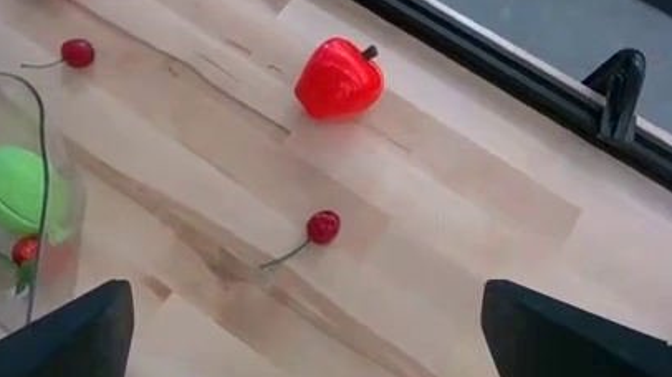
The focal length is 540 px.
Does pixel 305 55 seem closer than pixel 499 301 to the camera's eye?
No

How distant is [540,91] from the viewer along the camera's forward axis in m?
0.428

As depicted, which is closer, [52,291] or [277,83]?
[52,291]

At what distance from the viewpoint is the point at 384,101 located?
0.426 m

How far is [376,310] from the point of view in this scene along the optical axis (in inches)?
14.59

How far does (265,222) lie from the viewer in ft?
1.250

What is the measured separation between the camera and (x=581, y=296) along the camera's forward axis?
393 mm

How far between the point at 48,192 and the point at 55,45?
0.144 metres

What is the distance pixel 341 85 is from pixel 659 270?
0.860ft

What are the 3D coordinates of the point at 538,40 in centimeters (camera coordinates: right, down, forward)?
(53.3, -39.3, 151.4)

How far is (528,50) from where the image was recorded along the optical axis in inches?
58.88

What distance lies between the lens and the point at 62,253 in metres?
0.354

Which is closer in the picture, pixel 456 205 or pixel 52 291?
pixel 52 291

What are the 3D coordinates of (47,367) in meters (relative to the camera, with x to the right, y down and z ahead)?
(-0.038, 0.024, 0.066)

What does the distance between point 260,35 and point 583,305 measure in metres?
0.311

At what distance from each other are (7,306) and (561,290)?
15.06 inches

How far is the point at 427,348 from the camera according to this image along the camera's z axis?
36.6cm
